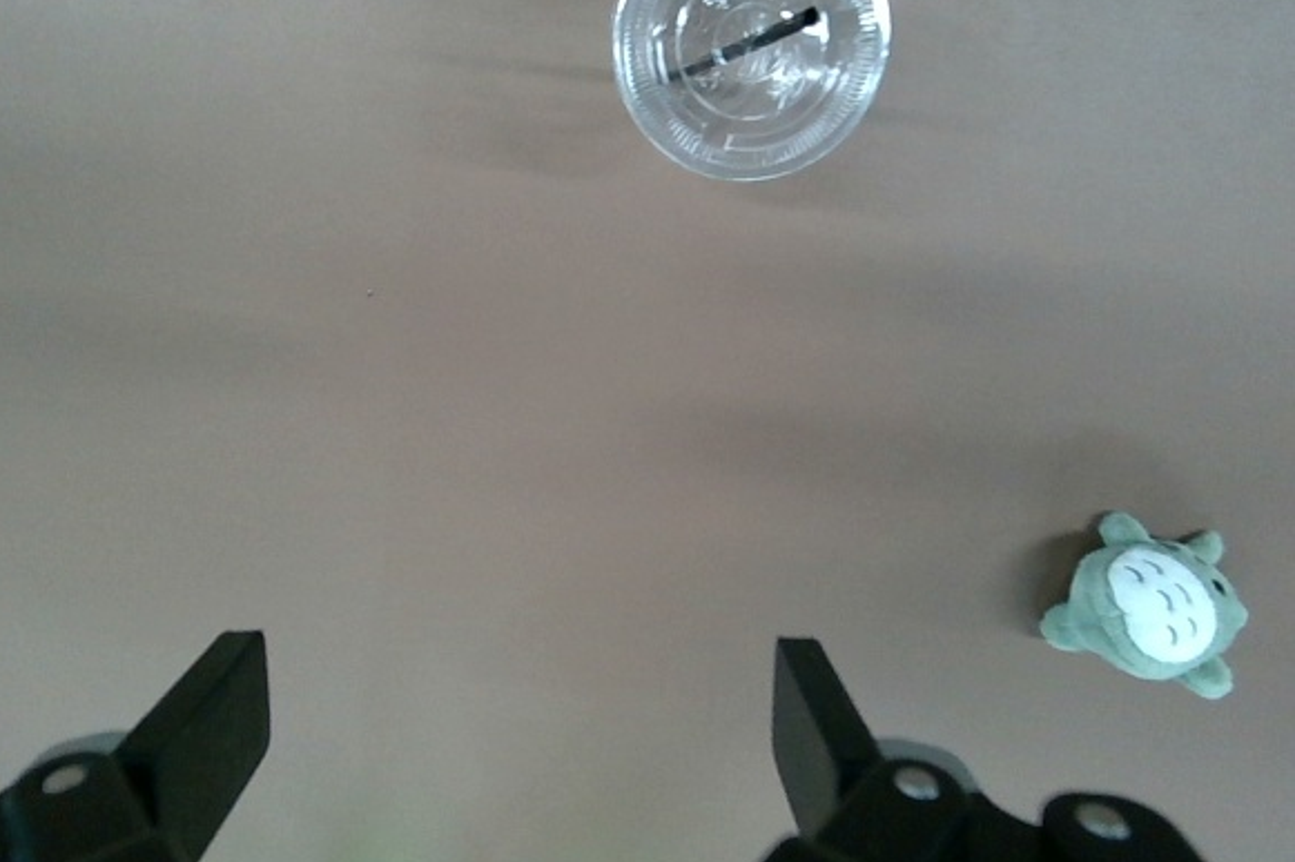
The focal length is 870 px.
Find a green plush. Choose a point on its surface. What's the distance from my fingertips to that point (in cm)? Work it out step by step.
Where the fingertips would meet: at (530, 658), depth ~ 16.4 cm
Green plush: at (1149, 606), depth ~ 47.0 cm
Forward = object depth - fingertip depth = 47.0 - 16.4 = 30.6 cm
Right of the fingertips ~ 32.0 cm
Down from the fingertips ~ 8.5 cm
Distance = sqrt(forward**2 + right**2 + down**2) = sqrt(30.6**2 + 32.0**2 + 8.5**2) = 45.1 cm
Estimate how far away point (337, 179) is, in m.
0.461
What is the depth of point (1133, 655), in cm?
47.3
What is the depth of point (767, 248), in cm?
47.0
